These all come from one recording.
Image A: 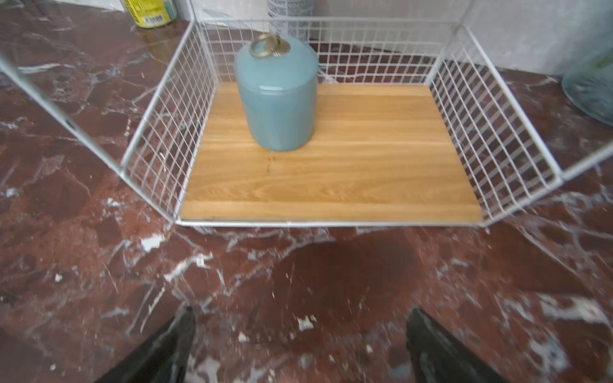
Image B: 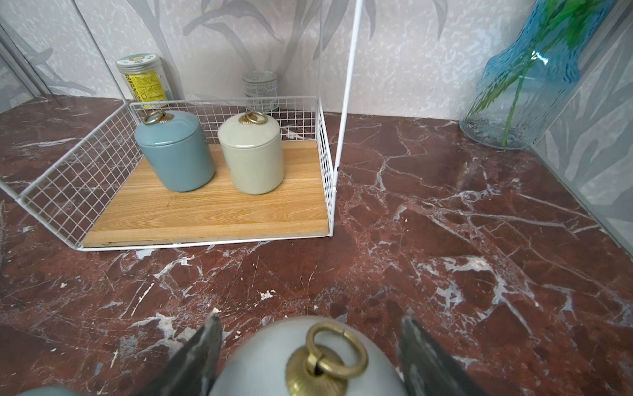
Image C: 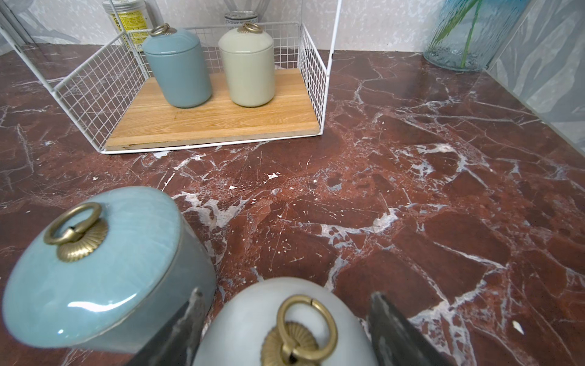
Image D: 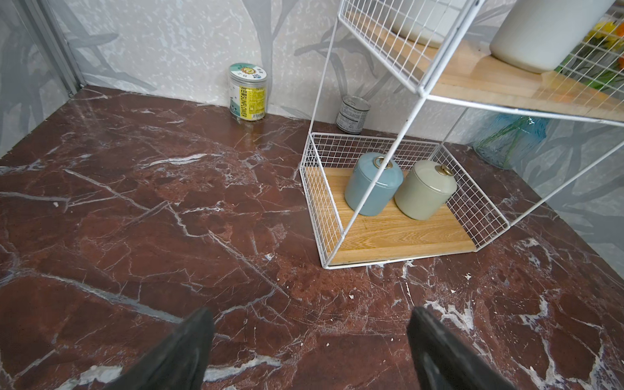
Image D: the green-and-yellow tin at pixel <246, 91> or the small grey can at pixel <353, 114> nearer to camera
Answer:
The green-and-yellow tin
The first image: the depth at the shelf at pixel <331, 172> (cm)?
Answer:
22.7 centimeters
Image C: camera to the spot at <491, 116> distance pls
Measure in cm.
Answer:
32.8 centimeters
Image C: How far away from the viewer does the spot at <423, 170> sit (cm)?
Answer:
25.8 centimeters
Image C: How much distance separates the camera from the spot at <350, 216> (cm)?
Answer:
21.8 centimeters
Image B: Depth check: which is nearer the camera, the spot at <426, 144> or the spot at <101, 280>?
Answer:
The spot at <101, 280>
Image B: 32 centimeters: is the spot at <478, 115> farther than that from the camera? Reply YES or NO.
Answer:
YES
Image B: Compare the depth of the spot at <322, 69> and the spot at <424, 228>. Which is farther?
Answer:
The spot at <322, 69>
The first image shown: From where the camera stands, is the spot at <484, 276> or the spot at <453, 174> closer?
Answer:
The spot at <484, 276>
